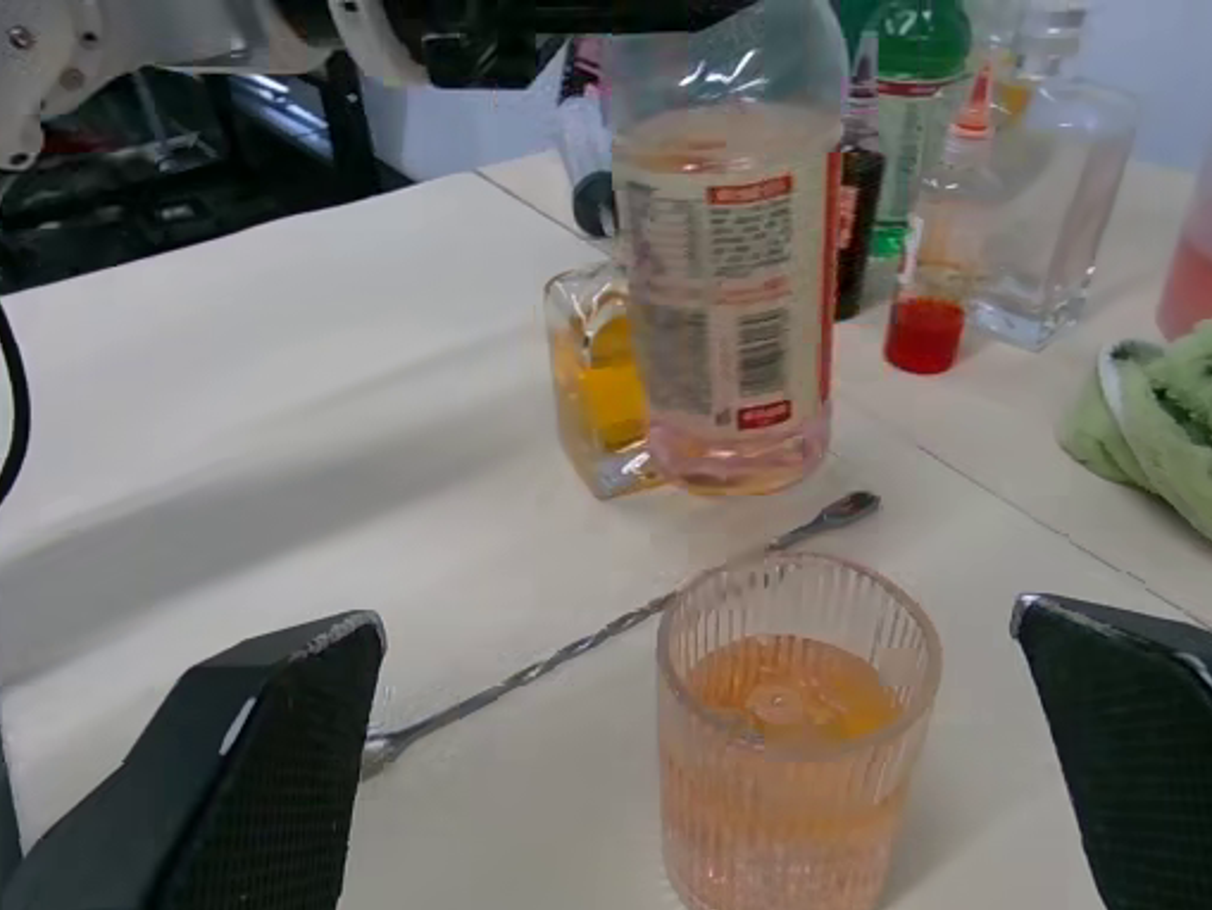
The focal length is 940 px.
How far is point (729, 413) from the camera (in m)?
0.320
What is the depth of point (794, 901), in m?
0.249
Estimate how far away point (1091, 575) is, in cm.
37.4
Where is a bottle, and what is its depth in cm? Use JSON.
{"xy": [725, 113], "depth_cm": 26.2}
